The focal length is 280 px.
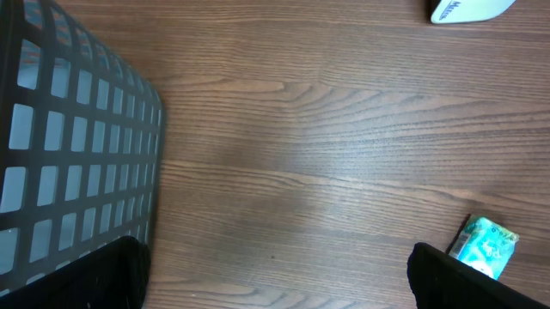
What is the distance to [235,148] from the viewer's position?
1.274 feet

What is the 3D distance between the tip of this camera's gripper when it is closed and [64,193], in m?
0.185

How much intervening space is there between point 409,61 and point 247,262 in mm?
351

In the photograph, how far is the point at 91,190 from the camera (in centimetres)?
22.9

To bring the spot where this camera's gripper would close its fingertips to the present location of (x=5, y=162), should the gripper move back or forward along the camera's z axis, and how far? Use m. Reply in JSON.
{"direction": "forward", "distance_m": 0.058}

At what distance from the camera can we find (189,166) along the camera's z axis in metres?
0.393

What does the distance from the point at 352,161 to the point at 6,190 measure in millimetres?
336

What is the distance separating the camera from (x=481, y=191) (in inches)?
14.20

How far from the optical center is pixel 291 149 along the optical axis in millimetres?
382

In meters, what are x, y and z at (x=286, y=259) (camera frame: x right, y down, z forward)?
(0.014, 0.142, 0.378)

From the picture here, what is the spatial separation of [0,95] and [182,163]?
25.1 cm

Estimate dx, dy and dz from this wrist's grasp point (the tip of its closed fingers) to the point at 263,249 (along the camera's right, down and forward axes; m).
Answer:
(-0.017, 0.095, 0.286)

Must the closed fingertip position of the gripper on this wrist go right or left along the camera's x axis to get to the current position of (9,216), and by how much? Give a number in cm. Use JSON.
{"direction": "left", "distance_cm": 15.2}

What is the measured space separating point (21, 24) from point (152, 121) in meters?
0.183

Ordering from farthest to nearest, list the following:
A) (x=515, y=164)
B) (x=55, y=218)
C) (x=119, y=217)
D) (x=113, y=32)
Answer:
(x=113, y=32) → (x=515, y=164) → (x=119, y=217) → (x=55, y=218)

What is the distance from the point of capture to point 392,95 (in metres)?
0.374

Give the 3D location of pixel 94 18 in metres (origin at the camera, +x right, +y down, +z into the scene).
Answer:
(-0.272, -0.205, 0.413)

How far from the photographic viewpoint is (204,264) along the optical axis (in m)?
0.388

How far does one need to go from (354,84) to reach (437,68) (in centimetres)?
11.2

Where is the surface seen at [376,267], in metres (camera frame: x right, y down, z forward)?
(0.133, 0.149, 0.369)

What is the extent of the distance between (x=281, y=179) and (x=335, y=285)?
0.159 meters

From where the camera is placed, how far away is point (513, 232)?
0.356 meters

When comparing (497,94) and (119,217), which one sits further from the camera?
(497,94)

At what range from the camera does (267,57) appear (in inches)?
15.33

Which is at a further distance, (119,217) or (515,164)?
(515,164)

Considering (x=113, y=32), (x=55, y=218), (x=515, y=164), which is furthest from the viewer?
(x=113, y=32)
